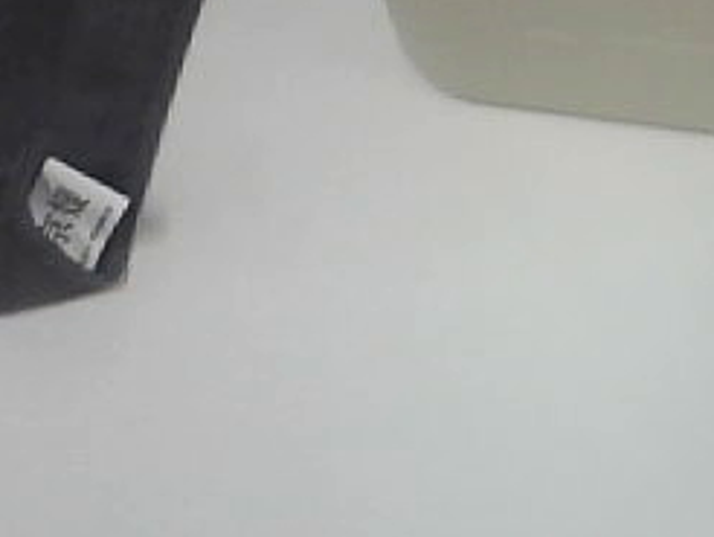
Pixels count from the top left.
Where would you grab the small white tag located at (79, 210), its left or right side, to pull it in toward the middle of the image? right
If the small white tag located at (79, 210) were knocked straight sideways toward the farther of the photo's left and right edges, which edge would it head for, right or left? right
